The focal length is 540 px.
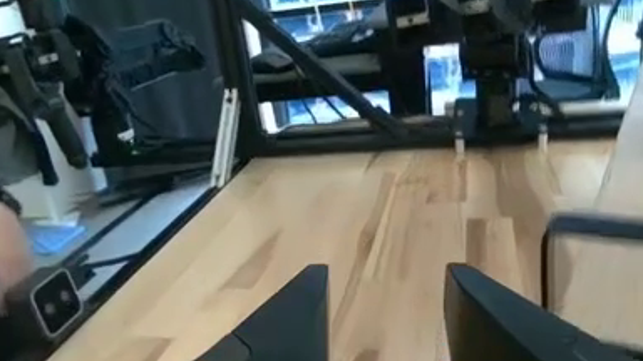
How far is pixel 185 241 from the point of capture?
0.587 meters

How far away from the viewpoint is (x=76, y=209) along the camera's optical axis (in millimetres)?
3162

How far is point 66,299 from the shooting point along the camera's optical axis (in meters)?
0.444

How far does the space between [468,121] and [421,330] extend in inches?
16.83

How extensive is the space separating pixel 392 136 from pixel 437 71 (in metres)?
0.341

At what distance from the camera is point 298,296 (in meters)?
0.087

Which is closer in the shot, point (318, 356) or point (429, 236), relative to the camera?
point (318, 356)

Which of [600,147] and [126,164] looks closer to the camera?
[600,147]

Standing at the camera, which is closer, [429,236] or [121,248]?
[429,236]

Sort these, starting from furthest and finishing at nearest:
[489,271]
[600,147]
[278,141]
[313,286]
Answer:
[278,141], [600,147], [489,271], [313,286]

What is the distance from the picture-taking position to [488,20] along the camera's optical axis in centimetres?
55.3

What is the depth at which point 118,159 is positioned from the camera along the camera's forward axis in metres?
0.900

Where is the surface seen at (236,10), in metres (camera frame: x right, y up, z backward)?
(-0.115, 0.233, -0.757)

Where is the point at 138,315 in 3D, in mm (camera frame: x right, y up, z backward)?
(-155, -114, -462)

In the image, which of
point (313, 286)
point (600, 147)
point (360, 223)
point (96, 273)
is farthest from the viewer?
point (600, 147)

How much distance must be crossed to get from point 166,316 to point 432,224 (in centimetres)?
26.5

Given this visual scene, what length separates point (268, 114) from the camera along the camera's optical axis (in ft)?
2.986

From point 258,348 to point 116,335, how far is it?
0.412 metres

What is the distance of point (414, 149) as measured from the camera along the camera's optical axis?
76.0cm

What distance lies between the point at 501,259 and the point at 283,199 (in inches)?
11.26

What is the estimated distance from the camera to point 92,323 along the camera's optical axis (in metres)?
0.458

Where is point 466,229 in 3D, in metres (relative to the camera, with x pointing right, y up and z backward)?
(0.140, -0.048, -0.520)

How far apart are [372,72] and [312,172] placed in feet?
1.414
